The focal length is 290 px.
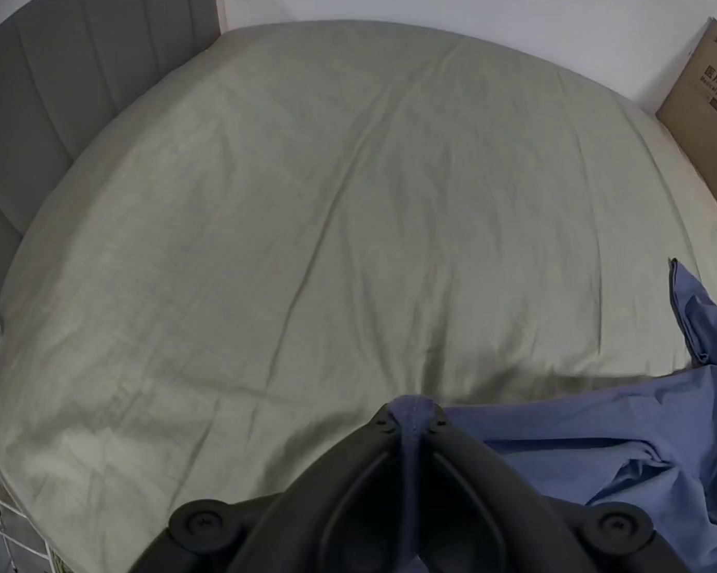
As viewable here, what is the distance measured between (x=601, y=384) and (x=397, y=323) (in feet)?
0.59

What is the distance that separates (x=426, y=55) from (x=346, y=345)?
57.6 cm

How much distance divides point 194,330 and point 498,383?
0.747 feet

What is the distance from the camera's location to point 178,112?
0.37 meters

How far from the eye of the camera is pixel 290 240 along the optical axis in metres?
0.24

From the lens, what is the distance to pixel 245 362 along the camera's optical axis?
0.20 m

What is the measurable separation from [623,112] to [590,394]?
78.7 centimetres

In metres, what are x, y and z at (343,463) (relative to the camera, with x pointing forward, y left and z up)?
(0.072, 0.006, -0.048)

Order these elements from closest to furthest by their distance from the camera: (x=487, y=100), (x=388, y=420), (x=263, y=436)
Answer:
(x=388, y=420) → (x=263, y=436) → (x=487, y=100)

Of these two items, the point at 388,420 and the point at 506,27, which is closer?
the point at 388,420

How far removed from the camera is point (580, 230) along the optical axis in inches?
9.75

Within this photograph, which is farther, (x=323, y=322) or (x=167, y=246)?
(x=167, y=246)

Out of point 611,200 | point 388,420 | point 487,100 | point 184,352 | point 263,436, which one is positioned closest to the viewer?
point 388,420

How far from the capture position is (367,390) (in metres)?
0.19

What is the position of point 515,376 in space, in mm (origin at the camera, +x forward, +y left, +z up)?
(185, -111, -67)

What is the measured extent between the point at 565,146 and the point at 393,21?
25.57 inches

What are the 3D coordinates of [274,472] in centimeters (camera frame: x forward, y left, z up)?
(16.2, 5.8, -11.8)

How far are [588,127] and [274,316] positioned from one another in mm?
584

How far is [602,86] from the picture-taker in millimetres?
544

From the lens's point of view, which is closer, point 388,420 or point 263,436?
point 388,420

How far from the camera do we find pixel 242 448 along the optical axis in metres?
0.17

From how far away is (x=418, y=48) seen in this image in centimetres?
47.8

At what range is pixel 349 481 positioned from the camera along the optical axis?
6.5 cm
